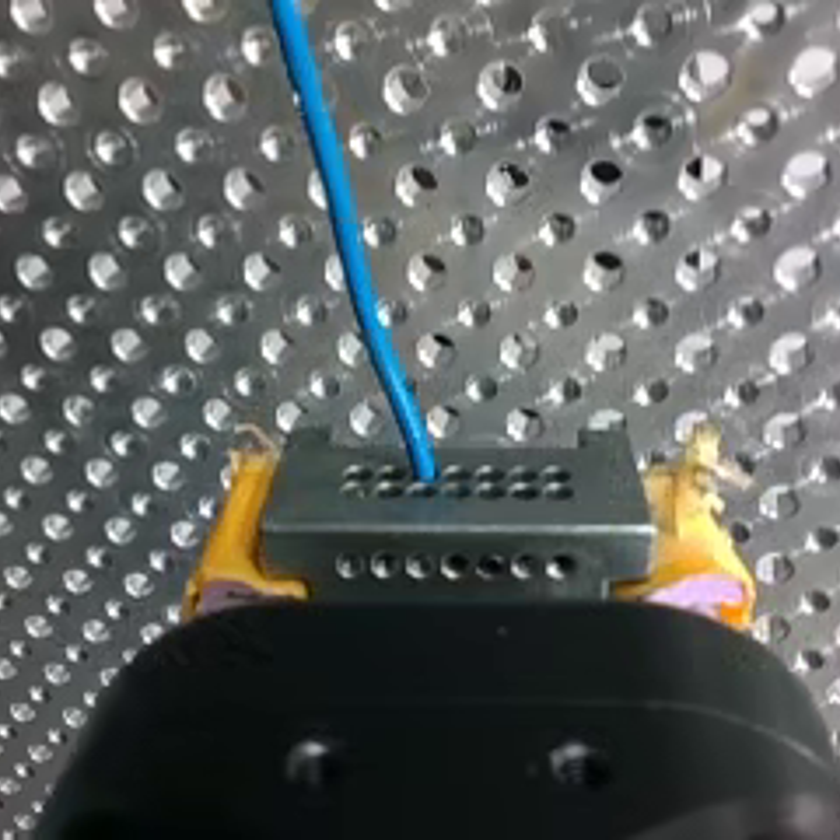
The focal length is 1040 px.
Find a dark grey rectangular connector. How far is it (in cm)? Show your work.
Location: (530, 526)
Opposite edges: (264, 516), (649, 516)
Size in pixels = 649 - 264 = 385 px
Physical size ≈ 4.3 cm
Distance from the camera = focal length · physical size / size in pixels = 1040 · 4.3 / 385 = 11.6 cm
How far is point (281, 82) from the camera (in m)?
0.222
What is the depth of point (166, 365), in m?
0.269
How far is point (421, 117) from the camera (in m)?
0.220
